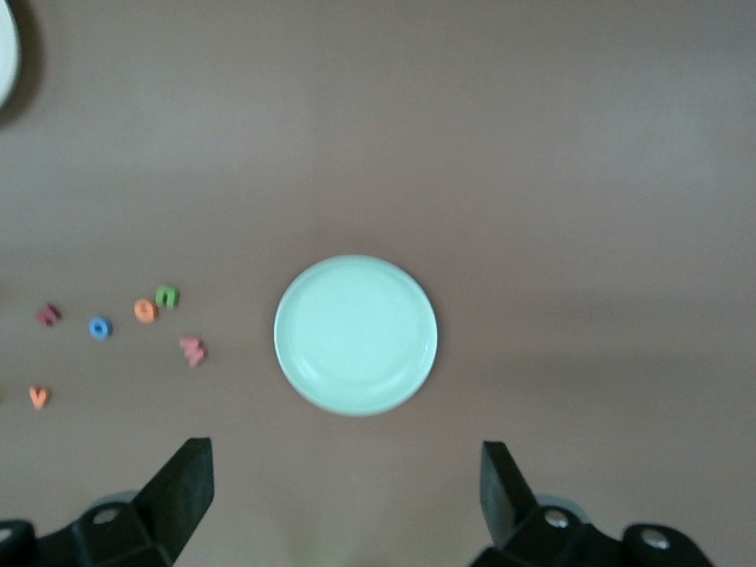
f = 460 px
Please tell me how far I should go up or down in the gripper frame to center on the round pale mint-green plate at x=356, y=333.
2 inches down.
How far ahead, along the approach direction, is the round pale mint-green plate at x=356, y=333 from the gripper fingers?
Roughly 16 inches.
